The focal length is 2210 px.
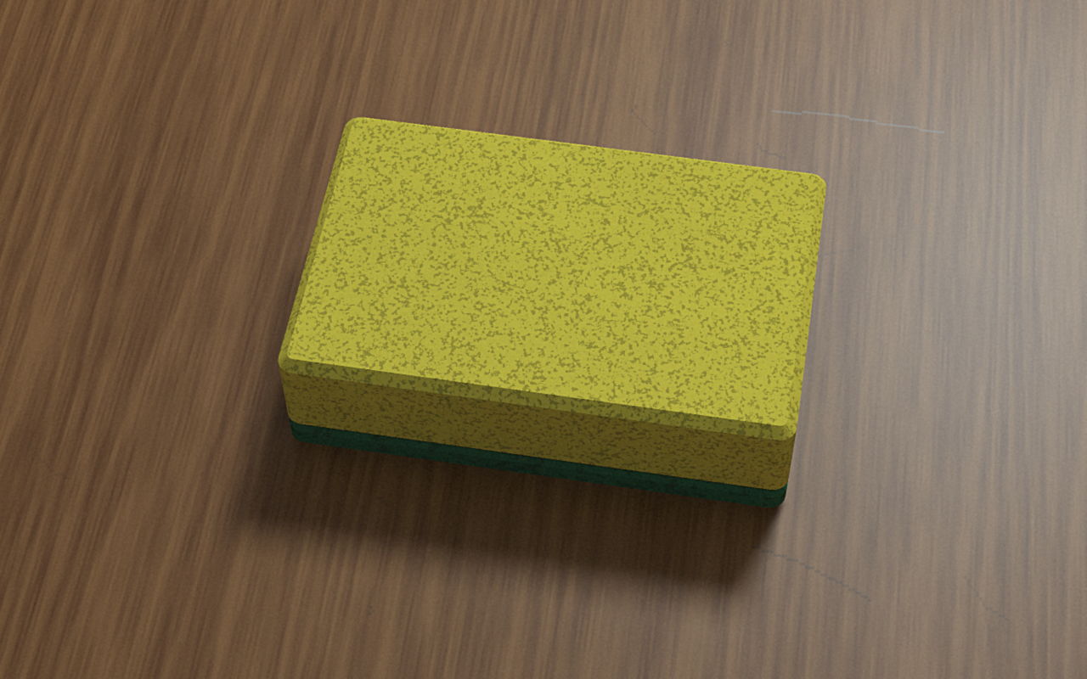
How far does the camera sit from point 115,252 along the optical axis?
483 millimetres

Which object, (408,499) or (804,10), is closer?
(408,499)

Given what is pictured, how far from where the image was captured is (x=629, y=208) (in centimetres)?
45.3

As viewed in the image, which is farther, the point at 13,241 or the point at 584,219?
the point at 13,241

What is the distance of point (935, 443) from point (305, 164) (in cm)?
15.3

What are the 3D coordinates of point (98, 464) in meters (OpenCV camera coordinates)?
(-0.091, 0.026, 0.452)

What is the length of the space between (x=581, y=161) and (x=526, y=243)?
0.024m

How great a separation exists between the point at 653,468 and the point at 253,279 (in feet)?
0.332

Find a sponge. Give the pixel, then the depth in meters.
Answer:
(557, 311), 0.438 meters

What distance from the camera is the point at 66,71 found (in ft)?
1.683

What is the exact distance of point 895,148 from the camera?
1.634 ft

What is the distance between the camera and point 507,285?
1.449 feet

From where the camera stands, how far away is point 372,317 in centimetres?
43.7

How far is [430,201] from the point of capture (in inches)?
17.87

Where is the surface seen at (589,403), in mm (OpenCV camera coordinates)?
(9, 12, 426)

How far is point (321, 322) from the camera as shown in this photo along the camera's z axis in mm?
437

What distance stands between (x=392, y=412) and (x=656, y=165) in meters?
0.077

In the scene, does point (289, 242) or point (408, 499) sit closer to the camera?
point (408, 499)
